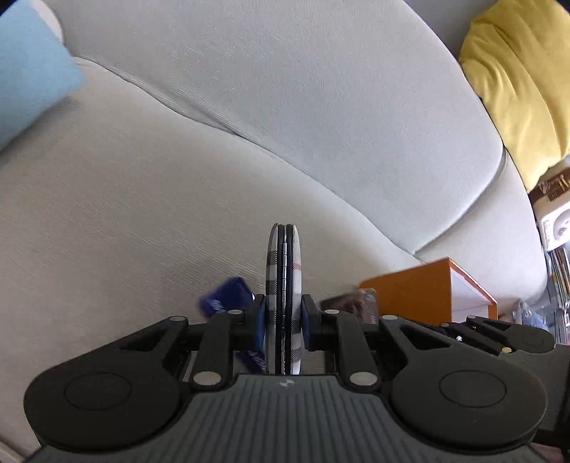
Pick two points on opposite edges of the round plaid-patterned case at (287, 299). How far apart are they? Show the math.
Real size ≈ 1.7 cm
Edge pixels: (265, 299), (301, 299)
Apparent size = 301 - 265 = 36 px
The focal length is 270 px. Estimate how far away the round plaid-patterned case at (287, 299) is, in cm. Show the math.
Depth = focal length × real size / apparent size = 270 × 1.7 / 36 = 12.8 cm
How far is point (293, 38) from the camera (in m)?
0.245
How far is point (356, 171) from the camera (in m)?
0.363
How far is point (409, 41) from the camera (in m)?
0.251
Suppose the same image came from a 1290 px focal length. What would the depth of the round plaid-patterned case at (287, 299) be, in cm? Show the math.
Depth = focal length × real size / apparent size = 1290 × 1.7 / 36 = 60.9 cm
